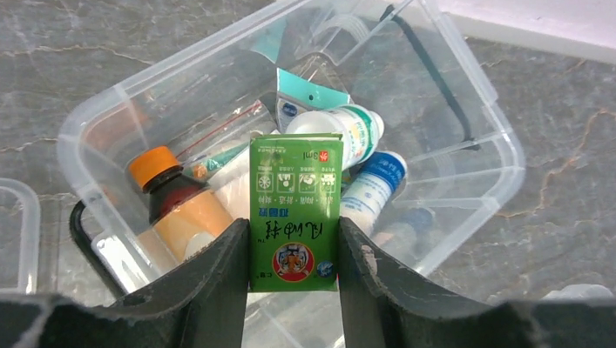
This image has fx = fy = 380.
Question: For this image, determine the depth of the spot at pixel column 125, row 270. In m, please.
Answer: 0.170

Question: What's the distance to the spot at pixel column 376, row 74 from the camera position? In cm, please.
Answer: 31.3

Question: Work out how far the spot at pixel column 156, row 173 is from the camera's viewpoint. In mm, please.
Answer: 230

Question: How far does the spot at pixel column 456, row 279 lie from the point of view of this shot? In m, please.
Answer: 0.351

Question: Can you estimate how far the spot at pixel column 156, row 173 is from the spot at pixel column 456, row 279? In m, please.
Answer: 0.279

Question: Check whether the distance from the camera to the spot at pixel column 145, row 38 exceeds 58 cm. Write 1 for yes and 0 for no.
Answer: 0

